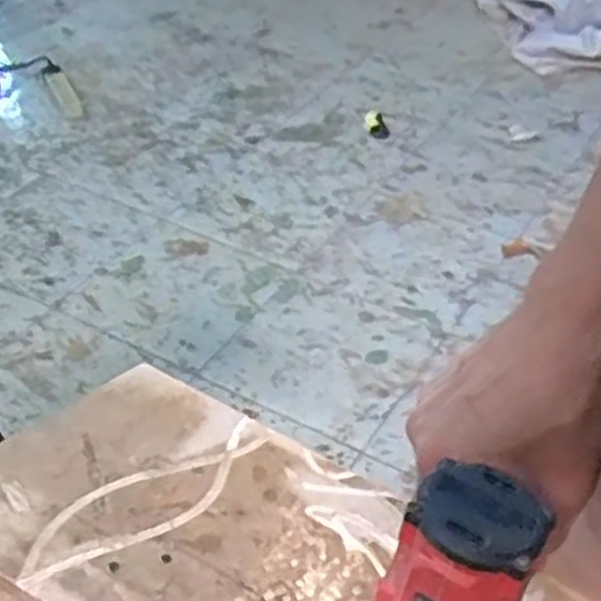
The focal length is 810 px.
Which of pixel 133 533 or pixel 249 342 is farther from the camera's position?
pixel 249 342

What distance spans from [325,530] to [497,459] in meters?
0.267

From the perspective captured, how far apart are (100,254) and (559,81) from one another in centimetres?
140.8

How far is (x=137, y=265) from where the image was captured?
1.910 meters

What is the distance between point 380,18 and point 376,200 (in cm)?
89.4

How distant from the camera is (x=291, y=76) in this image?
2532 mm

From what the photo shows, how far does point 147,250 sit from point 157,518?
4.706 feet

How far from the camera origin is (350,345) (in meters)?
1.729

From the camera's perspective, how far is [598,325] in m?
0.346

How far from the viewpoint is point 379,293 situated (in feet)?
6.093

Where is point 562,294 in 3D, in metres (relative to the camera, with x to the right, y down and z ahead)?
(0.117, -0.001, 0.363)

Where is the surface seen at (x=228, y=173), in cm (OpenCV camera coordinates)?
(-18.7, -31.6, 219.3)

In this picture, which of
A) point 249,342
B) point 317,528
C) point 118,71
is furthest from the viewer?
point 118,71

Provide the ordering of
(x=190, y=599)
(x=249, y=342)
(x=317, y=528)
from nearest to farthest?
1. (x=190, y=599)
2. (x=317, y=528)
3. (x=249, y=342)

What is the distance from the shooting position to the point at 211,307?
1.804m

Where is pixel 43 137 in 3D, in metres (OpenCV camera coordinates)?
(-0.702, -0.427, 2.332)

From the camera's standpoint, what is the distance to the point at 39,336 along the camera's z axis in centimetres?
172.7

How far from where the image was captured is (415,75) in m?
2.588

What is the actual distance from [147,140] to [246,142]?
26.7 centimetres

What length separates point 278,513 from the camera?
588mm

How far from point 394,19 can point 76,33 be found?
100.3cm

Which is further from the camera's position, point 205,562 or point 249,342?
point 249,342

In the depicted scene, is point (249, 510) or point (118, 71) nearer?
point (249, 510)
